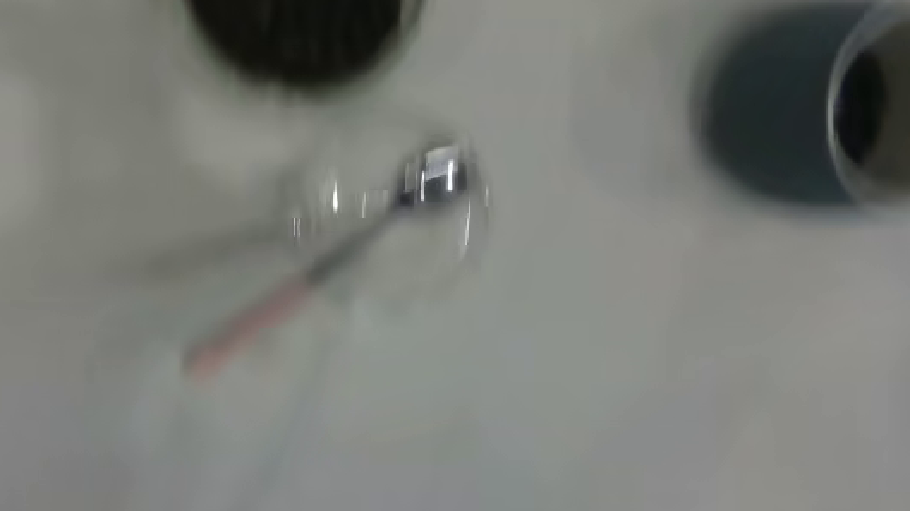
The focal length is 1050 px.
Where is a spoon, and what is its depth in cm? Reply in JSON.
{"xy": [435, 179], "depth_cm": 45.0}
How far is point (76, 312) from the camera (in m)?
0.433
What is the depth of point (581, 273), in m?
0.475
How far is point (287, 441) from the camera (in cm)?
46.4
